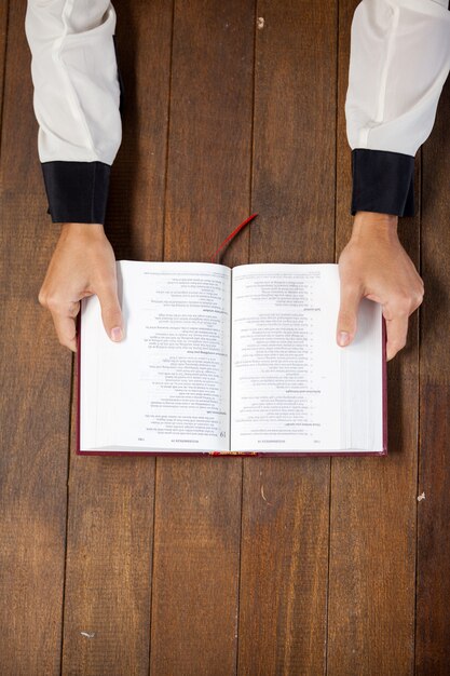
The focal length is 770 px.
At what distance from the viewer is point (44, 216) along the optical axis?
1126mm

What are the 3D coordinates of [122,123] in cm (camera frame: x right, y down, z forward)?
(-15, -32, 114)

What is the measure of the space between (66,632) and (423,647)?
0.50 m

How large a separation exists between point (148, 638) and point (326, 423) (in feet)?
1.28

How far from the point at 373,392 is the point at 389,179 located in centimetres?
28

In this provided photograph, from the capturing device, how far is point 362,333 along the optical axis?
1036 mm

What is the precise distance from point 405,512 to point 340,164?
0.51 metres

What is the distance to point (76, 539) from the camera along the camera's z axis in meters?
1.09

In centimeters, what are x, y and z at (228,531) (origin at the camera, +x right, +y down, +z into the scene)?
(0, 27, 109)

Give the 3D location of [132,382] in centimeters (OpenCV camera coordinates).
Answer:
(-12, 6, 103)

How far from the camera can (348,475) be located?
109 cm

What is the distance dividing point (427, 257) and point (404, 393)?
0.20 metres

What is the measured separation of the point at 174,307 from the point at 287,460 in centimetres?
27

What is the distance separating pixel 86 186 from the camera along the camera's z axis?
3.41 ft

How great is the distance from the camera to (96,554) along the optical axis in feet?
3.55

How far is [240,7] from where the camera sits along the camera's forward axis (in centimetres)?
116

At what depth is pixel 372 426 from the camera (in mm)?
1031

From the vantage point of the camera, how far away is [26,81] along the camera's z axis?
1145 mm
